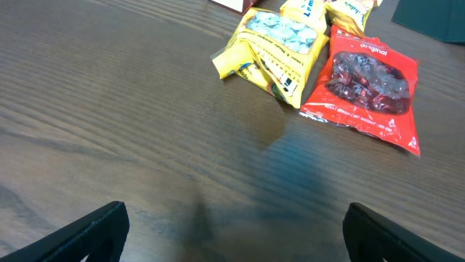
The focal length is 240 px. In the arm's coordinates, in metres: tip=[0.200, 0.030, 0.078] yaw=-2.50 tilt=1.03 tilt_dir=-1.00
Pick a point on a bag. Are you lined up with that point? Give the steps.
Bag: pixel (360, 98)
Spot straight below the gripper: (218, 243)
Offset right in the picture: about 0.131 m
Offset up in the picture: about 0.127 m
Picture right, in the arm's axes = (cos(yaw), sin(yaw)) = (cos(-2.50), sin(-2.50)) = (-0.801, -0.598)
Picture up, in the arm's axes = (-sin(yaw), cos(yaw)) = (0.598, -0.801)
Move = offset right * picture right + offset up * picture up = 0.131 * (-0.801, -0.598) + 0.127 * (0.598, -0.801) = (-0.029, -0.180) m
New position = tip + move = (0.200, 0.030) + (-0.029, -0.180) = (0.171, -0.150) m
Length of the move = sqrt((-0.029)^2 + (-0.180)^2) = 0.182 m
Lined up (within 0.02 m)? 0.182 >= 0.02, so no
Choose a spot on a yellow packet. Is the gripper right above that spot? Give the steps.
Yellow packet: pixel (270, 53)
Spot straight below the gripper: (218, 243)
Offset right in the picture: about 0.040 m
Offset up in the picture: about 0.159 m
Picture right, in the arm's axes = (cos(yaw), sin(yaw)) = (cos(-2.50), sin(-2.50)) = (-0.801, -0.598)
Picture up, in the arm's axes = (-sin(yaw), cos(yaw)) = (0.598, -0.801)
Move = offset right * picture right + offset up * picture up = 0.040 * (-0.801, -0.598) + 0.159 * (0.598, -0.801) = (0.063, -0.151) m
New position = tip + move = (0.200, 0.030) + (0.063, -0.151) = (0.263, -0.121) m
Length of the move = sqrt(0.063^2 + (-0.151)^2) = 0.164 m
Lined up (within 0.02 m)? 0.164 >= 0.02, so no
